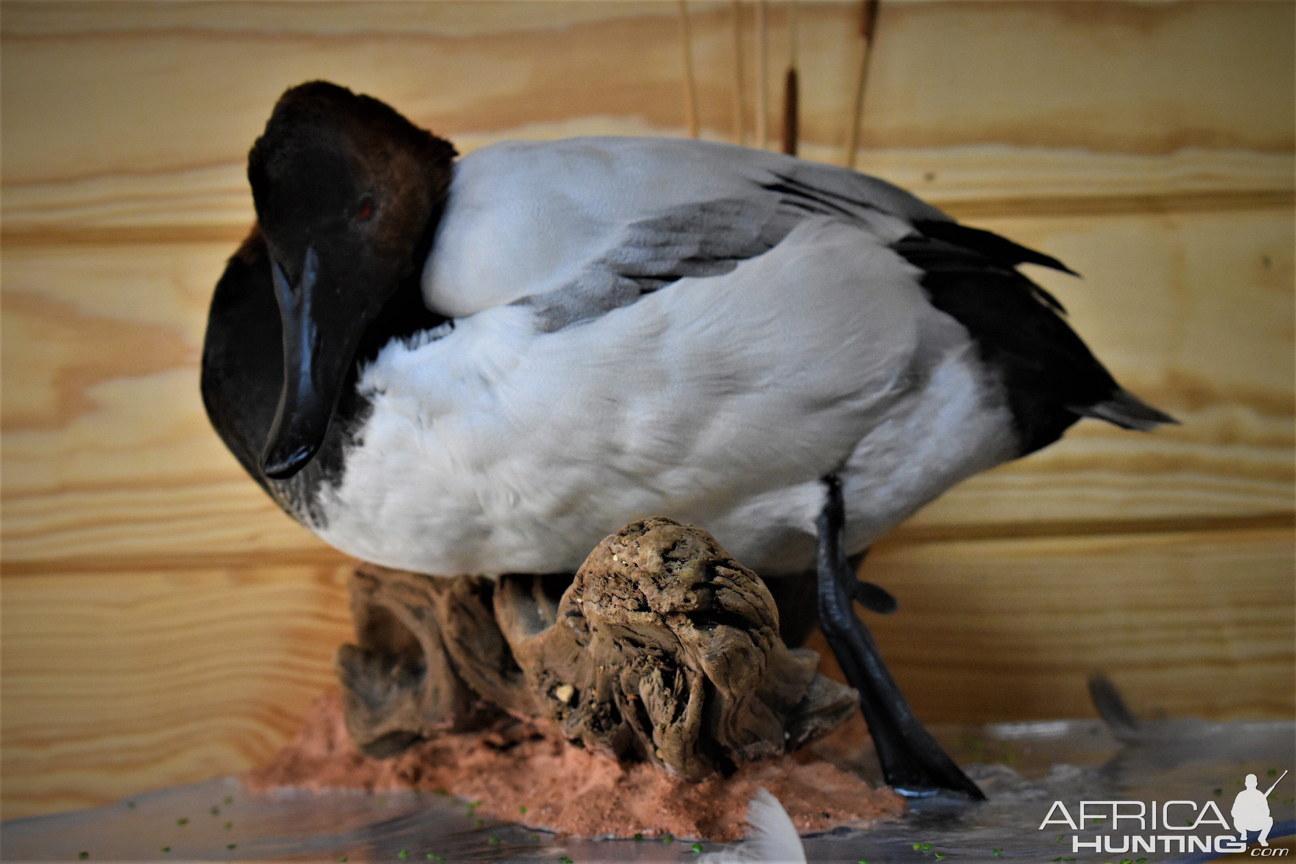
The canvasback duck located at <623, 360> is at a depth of 0.49m.
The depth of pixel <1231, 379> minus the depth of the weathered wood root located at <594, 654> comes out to 0.25m.
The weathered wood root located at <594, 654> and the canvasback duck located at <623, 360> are 0.10m apart.
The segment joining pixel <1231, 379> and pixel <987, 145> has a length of 0.18m.
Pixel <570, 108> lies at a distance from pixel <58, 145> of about 0.27m.
